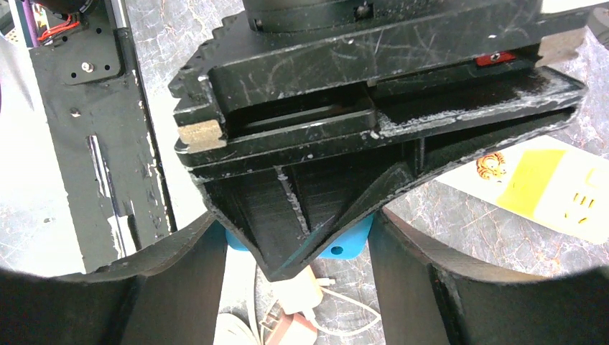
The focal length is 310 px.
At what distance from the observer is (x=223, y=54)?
0.235ft

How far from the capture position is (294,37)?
69 mm

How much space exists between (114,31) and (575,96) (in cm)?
40.2

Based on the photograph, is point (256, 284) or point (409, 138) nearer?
point (409, 138)

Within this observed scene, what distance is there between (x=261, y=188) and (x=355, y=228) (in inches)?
2.25

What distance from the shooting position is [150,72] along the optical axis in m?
0.345

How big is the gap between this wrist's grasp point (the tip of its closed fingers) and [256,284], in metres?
0.238

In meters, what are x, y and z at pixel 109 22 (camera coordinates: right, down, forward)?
(-0.209, -0.163, 0.333)

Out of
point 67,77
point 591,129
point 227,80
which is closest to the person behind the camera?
point 227,80

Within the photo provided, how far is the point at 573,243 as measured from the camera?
32.8cm

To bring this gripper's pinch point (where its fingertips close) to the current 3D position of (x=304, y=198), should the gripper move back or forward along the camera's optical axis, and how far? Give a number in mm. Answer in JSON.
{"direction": "back", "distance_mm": 43}

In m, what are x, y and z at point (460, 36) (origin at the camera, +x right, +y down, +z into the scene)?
(0.033, -0.029, 0.064)

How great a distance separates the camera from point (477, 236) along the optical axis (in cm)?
33.4

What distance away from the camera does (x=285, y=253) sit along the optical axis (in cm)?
12.6

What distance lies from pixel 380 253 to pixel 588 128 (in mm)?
340

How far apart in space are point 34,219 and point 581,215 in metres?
0.549

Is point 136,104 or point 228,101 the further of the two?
point 136,104

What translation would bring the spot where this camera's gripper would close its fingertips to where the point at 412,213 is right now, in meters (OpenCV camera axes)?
(0.121, 0.026, 0.188)

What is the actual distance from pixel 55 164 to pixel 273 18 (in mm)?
400

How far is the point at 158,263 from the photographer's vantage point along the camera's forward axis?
7.7 cm

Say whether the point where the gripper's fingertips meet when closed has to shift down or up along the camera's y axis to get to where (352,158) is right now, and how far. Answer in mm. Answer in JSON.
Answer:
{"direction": "up", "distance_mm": 21}

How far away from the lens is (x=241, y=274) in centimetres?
35.6

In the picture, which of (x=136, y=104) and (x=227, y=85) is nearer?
(x=227, y=85)

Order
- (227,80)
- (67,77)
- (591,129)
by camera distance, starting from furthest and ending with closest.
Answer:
(67,77) → (591,129) → (227,80)

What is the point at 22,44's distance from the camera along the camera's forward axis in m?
0.351

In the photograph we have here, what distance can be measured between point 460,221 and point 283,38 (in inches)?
12.90

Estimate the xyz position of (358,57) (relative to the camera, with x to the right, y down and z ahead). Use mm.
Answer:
(12, -24, 65)
